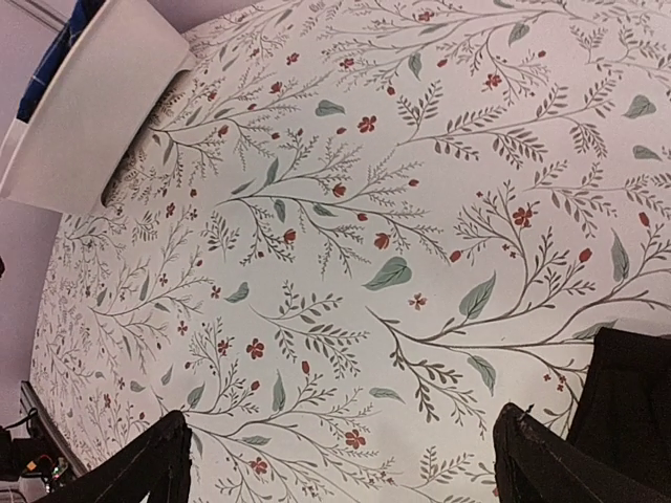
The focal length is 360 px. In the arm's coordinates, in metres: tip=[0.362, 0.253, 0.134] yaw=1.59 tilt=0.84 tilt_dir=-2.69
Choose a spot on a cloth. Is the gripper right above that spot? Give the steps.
Cloth: at (613, 456)
Spot straight below the gripper: (432, 389)
Error right in the image ≈ 0.109 m
Error up in the image ≈ -0.050 m
Image right, in the arm's axes = (cos(yaw), sin(yaw)) = (cos(1.59), sin(1.59)) = (-0.019, 1.000)
Image up, in the arm's axes = (-sin(yaw), cos(yaw)) = (-1.000, -0.019)
Move = error right × image right + error up × image up = 0.109 × (-0.019, 1.000) + (-0.050) × (-1.000, -0.019) = (0.048, 0.110) m
Goal = tip + move = (0.362, 0.253) + (0.048, 0.110) = (0.410, 0.363) m
Distance to move = √(0.048² + 0.110²) = 0.120 m
Lined up (within 0.02 m)? 0.120 ≥ 0.02, so no
